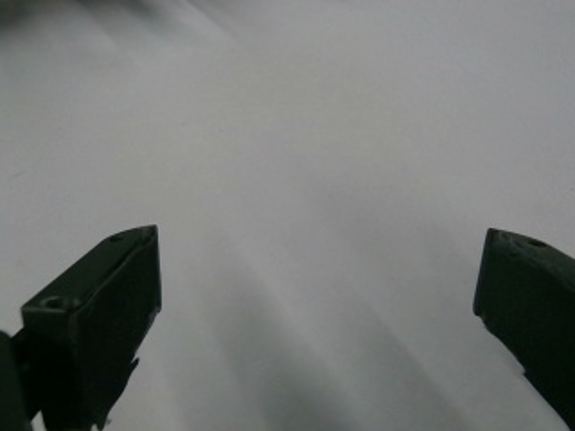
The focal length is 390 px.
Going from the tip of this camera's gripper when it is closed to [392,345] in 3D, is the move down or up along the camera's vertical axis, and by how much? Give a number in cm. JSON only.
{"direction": "down", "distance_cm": 3.7}

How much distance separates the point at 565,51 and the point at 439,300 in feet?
0.535

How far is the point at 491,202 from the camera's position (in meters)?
0.159

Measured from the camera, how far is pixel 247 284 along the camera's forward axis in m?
0.150

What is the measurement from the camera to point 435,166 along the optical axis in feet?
0.565

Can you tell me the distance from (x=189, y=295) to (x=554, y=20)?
0.805 feet

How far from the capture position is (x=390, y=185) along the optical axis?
16.9cm

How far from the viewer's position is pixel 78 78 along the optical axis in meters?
0.246

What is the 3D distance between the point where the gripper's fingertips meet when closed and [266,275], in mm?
44

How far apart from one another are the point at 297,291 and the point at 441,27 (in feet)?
0.603

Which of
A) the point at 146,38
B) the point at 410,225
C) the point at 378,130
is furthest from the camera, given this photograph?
the point at 146,38

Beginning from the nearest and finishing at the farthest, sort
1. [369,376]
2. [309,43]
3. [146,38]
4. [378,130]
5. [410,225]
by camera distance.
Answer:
[369,376] → [410,225] → [378,130] → [309,43] → [146,38]

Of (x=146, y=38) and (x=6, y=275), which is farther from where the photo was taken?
(x=146, y=38)

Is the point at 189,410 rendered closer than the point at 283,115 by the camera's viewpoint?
Yes

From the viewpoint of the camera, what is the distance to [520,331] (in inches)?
3.27

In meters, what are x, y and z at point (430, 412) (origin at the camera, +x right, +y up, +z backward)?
(0.043, -0.059, -0.118)

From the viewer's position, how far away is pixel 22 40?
28.4 centimetres

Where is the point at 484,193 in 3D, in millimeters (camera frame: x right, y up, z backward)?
(81, 9, -162)

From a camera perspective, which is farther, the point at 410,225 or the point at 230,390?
the point at 410,225

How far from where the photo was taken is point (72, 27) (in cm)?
28.7

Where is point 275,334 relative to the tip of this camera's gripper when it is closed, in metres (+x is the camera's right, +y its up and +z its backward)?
(-0.010, -0.036, -0.025)

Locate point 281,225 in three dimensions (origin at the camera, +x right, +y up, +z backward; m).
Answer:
(-0.003, -0.004, -0.164)

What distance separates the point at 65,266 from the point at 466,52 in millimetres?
228

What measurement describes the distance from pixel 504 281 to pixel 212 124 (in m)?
0.160

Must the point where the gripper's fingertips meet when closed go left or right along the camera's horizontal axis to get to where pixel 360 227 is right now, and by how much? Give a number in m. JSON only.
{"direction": "right", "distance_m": 0.023}

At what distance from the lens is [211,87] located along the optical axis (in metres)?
0.224

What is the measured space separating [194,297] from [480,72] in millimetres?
180
